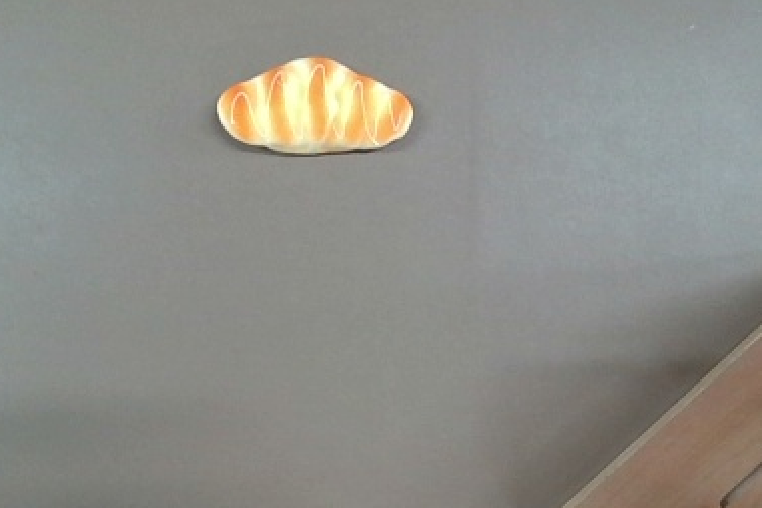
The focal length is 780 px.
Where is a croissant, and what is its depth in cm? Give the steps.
Pixel: (309, 105)
Edge pixels: (217, 106), (412, 106)
Apparent size = 412 − 217 = 195 px
Real size ≈ 13.2 cm
Distance = focal length × real size / apparent size = 780 × 13.2 / 195 = 52.8 cm
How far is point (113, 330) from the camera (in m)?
0.558
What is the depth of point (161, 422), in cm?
56.6
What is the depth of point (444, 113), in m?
0.548
